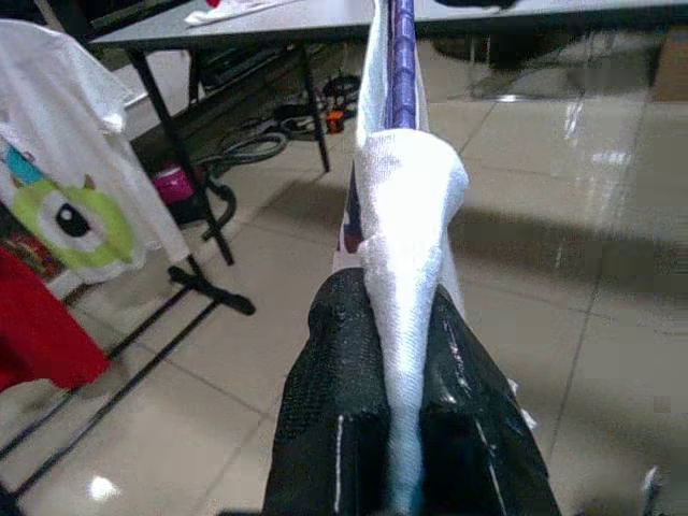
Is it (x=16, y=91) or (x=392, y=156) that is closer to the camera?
(x=392, y=156)

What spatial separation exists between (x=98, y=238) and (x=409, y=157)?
1.05 meters

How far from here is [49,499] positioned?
886mm

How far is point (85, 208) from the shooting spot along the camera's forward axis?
2.996 ft

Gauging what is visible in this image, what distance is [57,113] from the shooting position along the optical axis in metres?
0.81

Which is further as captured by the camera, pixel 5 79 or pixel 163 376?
pixel 163 376

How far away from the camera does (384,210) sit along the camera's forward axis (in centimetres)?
7.4

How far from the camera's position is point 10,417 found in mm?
1051

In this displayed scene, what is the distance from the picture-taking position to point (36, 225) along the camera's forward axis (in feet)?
2.95

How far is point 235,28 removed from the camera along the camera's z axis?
2.520 feet

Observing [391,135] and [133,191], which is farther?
[133,191]

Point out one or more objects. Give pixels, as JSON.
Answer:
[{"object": "purple hanger bar", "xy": [401, 66]}]

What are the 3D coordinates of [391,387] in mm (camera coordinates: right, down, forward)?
(6, 18, 61)

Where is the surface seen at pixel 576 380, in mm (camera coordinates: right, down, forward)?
(463, 252, 882)

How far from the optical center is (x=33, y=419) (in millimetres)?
1033

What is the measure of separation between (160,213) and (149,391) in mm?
429

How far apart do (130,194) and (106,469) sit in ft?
1.91

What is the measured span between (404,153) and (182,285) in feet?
4.34
